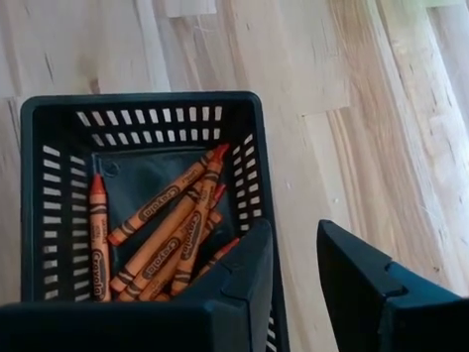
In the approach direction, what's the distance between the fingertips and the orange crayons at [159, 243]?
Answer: 0.069m
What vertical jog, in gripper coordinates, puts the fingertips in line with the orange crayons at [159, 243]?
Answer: down: 0.047m
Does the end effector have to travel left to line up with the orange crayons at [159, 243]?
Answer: yes
